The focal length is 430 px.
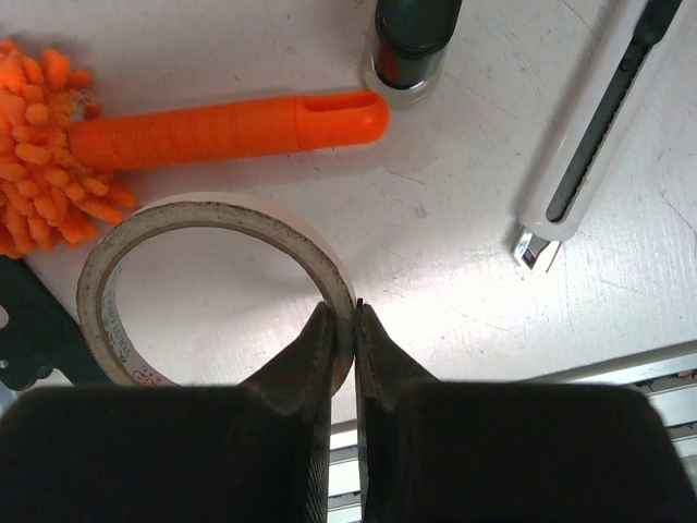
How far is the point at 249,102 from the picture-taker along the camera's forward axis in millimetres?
186

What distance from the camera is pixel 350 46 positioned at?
7.77 inches

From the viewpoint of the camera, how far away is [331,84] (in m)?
0.20

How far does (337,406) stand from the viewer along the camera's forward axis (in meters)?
0.24

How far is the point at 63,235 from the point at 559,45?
24.7 centimetres

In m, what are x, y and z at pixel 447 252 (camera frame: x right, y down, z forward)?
(0.049, -0.004, 0.215)

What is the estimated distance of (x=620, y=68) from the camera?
183mm

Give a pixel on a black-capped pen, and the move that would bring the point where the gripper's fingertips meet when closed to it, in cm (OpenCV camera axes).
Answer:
[412,39], offset (2.3, -9.1, -0.9)

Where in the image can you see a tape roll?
(207, 207)

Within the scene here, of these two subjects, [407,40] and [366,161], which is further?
[366,161]

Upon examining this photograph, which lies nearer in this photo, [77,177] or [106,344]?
[106,344]

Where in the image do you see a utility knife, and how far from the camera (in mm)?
[594, 131], 191 mm

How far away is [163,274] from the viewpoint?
0.23 meters

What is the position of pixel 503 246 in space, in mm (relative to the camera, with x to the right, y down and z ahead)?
(77, -7, 212)

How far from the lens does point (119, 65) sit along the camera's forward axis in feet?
0.68

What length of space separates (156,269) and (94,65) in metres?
0.10

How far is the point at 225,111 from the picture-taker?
184mm

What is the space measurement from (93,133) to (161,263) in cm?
7.1

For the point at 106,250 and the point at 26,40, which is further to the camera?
the point at 26,40

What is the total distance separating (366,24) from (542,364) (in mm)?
190
